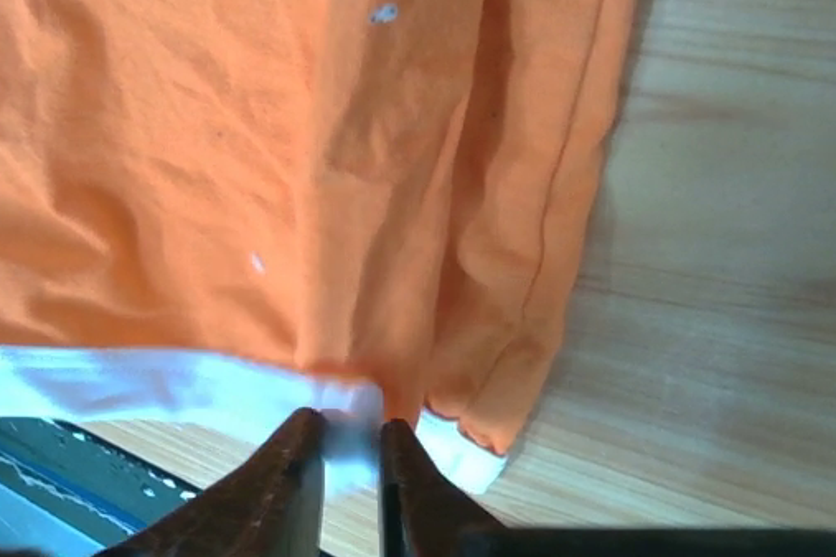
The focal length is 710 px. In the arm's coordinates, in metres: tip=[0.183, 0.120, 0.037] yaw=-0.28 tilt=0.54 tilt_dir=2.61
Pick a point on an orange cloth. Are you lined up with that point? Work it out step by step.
Orange cloth: pixel (241, 154)
Spot straight below the gripper: (352, 419)
Error right in the picture ~ -0.032 m
Error up in the picture ~ 0.048 m
Picture right, in the arm's axes = (cos(yaw), sin(yaw)) = (cos(-0.28), sin(-0.28)) = (0.961, -0.276)
Picture up, in the arm's axes = (-sin(yaw), cos(yaw)) = (0.276, 0.961)
Move = error right * picture right + error up * picture up = -0.032 * (0.961, -0.276) + 0.048 * (0.276, 0.961) = (-0.018, 0.055) m
Goal = tip + move = (0.183, 0.120) + (-0.018, 0.055) = (0.165, 0.175) m
Distance to move = sqrt((-0.018)**2 + 0.055**2) = 0.058 m
Lined up (within 0.02 m)? 0.058 >= 0.02, so no
